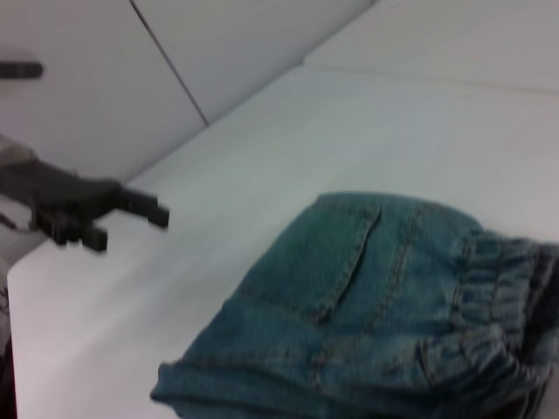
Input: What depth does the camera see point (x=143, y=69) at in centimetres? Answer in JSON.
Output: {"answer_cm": 85.2}
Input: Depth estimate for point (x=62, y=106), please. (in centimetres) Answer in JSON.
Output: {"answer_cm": 81.4}
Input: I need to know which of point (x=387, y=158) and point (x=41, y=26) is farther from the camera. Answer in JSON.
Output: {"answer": "point (x=41, y=26)"}
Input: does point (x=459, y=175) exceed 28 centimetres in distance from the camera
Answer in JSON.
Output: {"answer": true}
